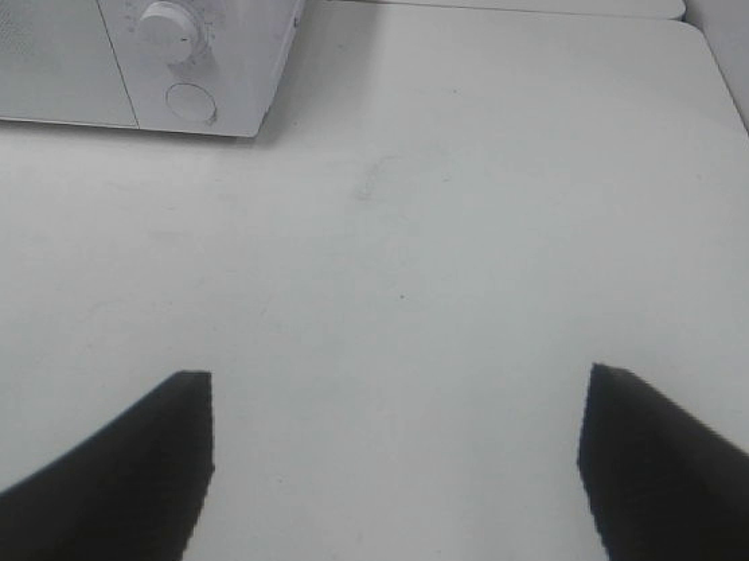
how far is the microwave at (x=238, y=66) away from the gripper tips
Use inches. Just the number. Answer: 16
